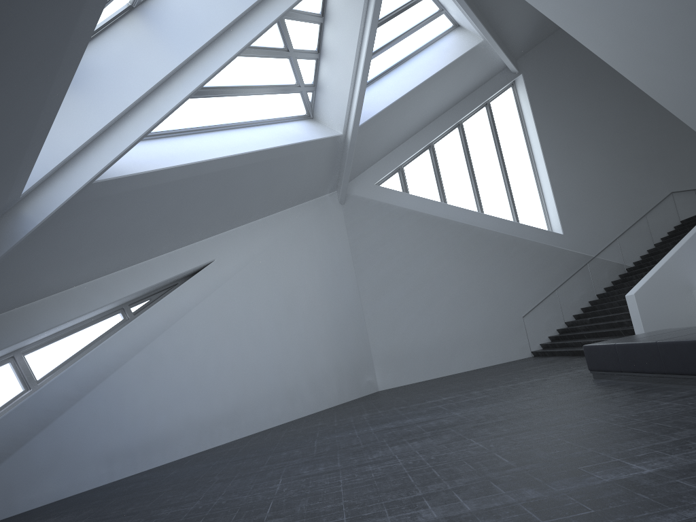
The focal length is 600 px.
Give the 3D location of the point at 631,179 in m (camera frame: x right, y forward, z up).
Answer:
(10.21, 21.69, 2.92)

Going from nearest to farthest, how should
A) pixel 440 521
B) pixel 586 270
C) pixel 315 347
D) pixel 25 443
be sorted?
pixel 440 521
pixel 25 443
pixel 315 347
pixel 586 270

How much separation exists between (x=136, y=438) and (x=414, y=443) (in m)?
4.94

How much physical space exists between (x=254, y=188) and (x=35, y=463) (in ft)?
23.6

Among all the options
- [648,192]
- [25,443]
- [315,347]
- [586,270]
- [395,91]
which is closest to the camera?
[25,443]

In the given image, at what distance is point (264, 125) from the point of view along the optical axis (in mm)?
14410

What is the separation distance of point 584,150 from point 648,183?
2.81 meters

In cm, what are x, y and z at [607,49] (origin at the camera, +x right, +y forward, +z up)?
(579, 1343, 470)

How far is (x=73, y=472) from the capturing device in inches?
341

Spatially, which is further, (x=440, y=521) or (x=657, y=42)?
(x=657, y=42)

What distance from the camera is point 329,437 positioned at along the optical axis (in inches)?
368

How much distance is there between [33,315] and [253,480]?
15.0 ft

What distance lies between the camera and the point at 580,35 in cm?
1342

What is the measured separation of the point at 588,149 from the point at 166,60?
16754 mm

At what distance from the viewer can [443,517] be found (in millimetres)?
4069

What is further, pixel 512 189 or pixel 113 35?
pixel 512 189

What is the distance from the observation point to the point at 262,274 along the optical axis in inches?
541

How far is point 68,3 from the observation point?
12.3ft

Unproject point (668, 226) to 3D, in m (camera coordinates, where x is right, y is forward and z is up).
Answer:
(11.58, 21.77, 1.24)

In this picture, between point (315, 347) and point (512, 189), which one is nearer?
point (315, 347)

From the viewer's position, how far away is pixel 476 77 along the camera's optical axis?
65.1 feet

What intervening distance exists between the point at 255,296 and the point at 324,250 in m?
3.60

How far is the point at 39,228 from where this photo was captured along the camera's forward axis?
806 centimetres
